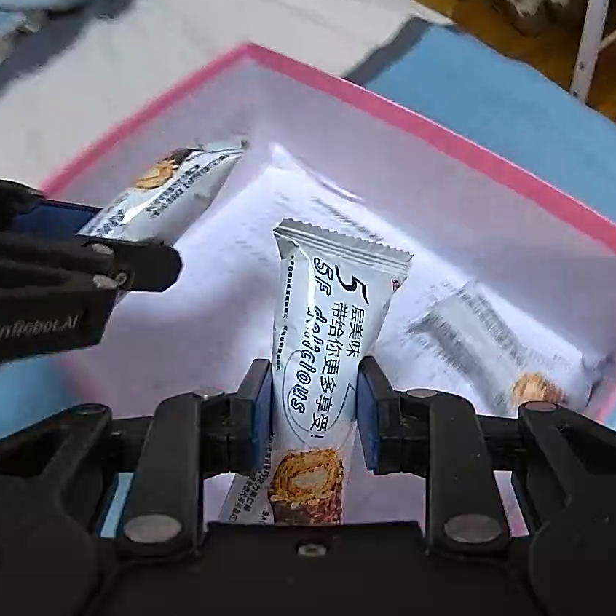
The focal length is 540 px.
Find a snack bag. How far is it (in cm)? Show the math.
Location: (169, 199)
Opposite edges: (147, 171), (192, 223)
Size in pixels = sqrt((192 - 147)^2 + (223 - 171)^2) = 69 px
Actual size: about 2.8 cm
Depth = focal length * actual size / size in pixels = 540 * 2.8 / 69 = 21.9 cm
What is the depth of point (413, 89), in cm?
44.9
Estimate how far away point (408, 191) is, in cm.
31.4
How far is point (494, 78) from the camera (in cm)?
43.5
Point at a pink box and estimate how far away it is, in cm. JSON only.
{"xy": [338, 153], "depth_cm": 34.3}
